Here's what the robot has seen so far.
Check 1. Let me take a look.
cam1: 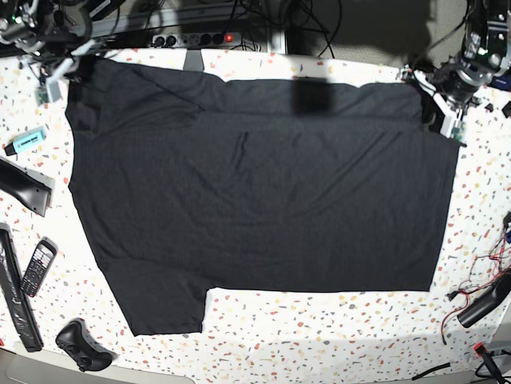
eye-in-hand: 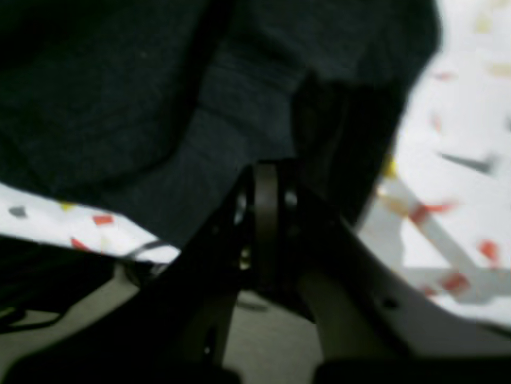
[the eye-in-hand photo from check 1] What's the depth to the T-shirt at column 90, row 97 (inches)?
5.1
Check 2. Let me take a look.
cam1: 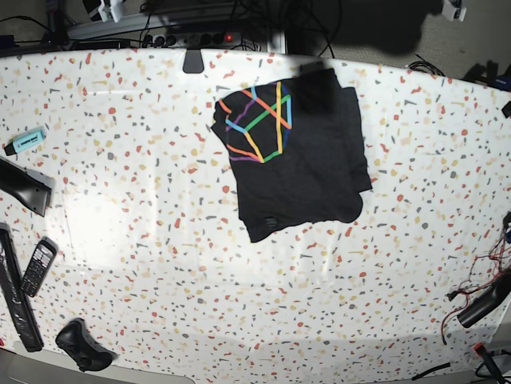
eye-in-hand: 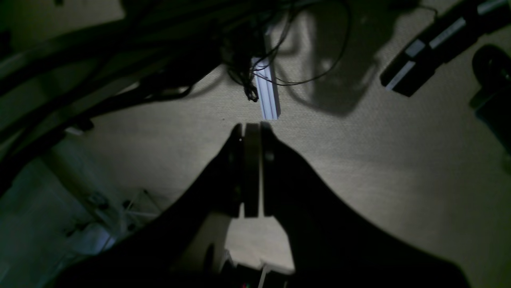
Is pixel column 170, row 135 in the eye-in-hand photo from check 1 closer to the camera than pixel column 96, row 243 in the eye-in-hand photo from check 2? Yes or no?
Yes.
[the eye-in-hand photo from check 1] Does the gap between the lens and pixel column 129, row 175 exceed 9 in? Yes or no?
No.
